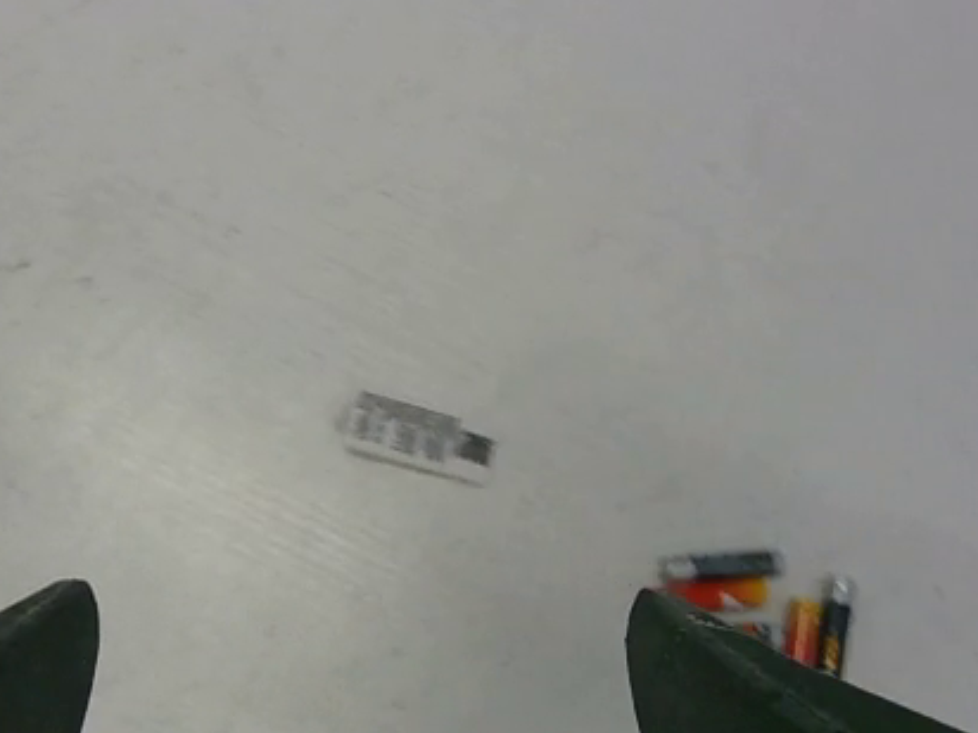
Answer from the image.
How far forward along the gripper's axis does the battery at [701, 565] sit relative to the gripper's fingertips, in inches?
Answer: 4.2
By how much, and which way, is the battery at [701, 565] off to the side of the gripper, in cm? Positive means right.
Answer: +11.6
